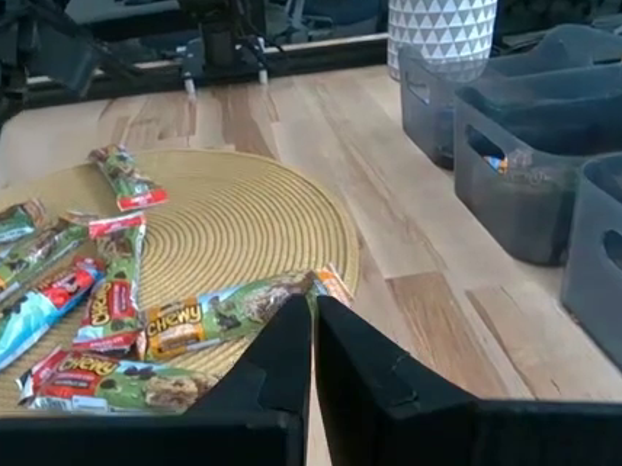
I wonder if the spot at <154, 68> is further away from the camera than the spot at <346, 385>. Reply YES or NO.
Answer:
YES
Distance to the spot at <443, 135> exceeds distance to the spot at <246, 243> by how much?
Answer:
6.8 cm
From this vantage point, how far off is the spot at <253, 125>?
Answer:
54.9 cm
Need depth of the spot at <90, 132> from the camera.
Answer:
56.3 cm
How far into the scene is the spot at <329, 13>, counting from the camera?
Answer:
308.6 cm
